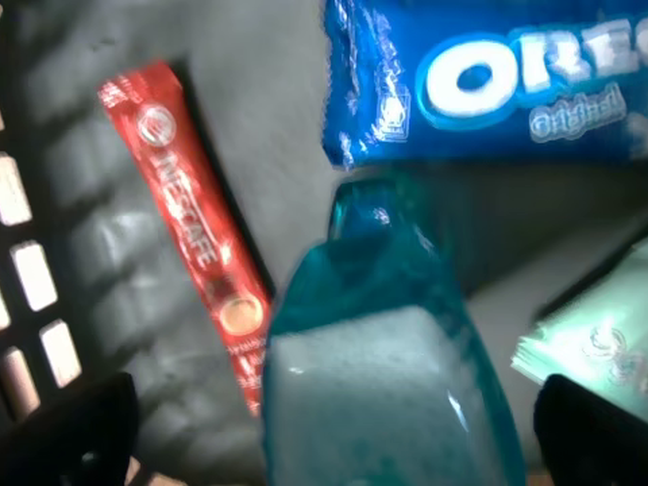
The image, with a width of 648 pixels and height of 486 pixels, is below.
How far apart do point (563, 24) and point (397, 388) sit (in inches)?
5.61

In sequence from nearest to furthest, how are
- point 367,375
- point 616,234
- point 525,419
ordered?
point 367,375 < point 616,234 < point 525,419

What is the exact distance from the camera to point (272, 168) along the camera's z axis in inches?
7.13

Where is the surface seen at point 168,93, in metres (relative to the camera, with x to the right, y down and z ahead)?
(-0.060, -0.057, 0.169)

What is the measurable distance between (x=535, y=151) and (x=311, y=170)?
84mm

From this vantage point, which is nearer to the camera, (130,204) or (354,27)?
(354,27)

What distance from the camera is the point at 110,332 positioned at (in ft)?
0.668

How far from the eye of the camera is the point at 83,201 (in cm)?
18.8

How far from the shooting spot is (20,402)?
16.7cm

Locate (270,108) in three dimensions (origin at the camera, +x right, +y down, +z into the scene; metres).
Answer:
(-0.021, -0.053, 0.175)

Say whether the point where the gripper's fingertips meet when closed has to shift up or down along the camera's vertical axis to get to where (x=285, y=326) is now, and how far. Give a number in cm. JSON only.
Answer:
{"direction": "up", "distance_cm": 2.2}

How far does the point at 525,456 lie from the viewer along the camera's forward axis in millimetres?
195

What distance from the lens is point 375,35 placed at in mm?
145

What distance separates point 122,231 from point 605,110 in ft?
0.637

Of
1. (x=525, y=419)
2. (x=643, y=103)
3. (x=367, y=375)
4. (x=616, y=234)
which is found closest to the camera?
(x=367, y=375)

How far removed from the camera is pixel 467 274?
18.5 cm

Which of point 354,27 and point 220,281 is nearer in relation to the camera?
point 354,27

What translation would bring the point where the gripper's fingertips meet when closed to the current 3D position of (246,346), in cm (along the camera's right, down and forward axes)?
(-3.5, 1.2, 9.9)

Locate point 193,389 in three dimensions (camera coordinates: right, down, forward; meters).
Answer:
(-0.064, 0.072, 0.215)

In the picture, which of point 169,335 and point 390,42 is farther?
point 169,335

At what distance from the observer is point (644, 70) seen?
142mm

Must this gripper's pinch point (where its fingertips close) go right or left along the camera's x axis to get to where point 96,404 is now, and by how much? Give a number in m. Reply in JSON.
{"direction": "left", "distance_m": 0.045}

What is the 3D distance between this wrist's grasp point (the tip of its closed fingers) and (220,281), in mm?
103

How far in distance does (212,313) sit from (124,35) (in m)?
0.117

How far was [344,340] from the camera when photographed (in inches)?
2.28

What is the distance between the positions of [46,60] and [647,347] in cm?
25.4

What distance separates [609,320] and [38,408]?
0.222 meters
